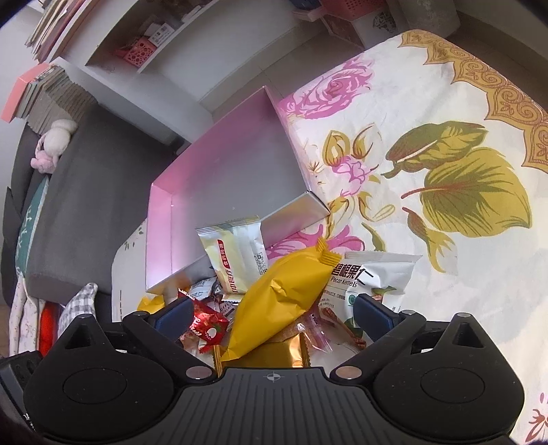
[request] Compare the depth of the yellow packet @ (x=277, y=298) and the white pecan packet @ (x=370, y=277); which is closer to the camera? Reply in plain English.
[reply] The white pecan packet.
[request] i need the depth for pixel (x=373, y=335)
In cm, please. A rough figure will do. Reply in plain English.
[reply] 11 centimeters from the camera.
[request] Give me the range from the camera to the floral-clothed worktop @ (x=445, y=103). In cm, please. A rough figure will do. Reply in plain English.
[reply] 19 centimeters from the camera.
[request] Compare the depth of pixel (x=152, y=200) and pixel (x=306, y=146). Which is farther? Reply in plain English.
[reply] Farther: pixel (x=152, y=200)
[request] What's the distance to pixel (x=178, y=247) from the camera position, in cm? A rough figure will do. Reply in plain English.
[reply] I'd say 36 centimeters.
